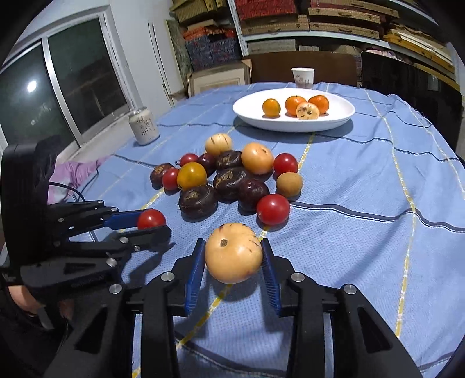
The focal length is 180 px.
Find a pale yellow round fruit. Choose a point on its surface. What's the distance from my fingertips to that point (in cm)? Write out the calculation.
Where the fingertips would meet: at (235, 247), depth ≈ 12.9 cm
Pale yellow round fruit: at (234, 257), depth ≈ 10.1 cm
Forward = object depth - fingertip depth = 10.1 - 12.9 = -2.8 cm
Right of the fingertips ≈ -0.1 cm
Down from the fingertips ≈ -0.2 cm
Total distance = √(forward² + right² + down²) = √((-2.8)² + (-0.1)² + (-0.2)²) = 2.8 cm
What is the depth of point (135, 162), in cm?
34.6
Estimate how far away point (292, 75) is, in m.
1.057
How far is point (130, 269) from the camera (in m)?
0.156
